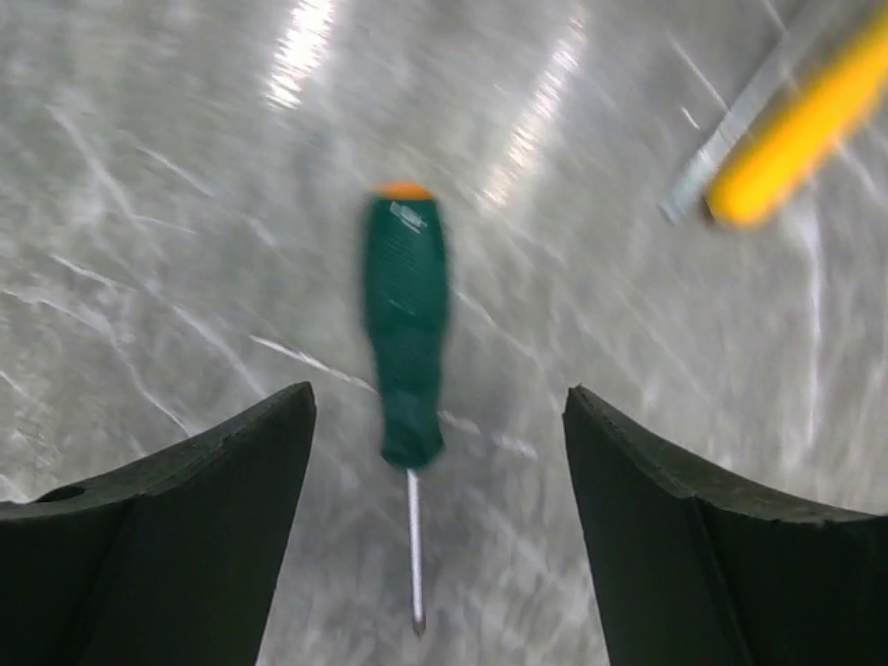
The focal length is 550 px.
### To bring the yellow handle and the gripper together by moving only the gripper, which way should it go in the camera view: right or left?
Right

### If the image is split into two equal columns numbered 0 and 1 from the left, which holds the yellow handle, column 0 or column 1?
Column 1

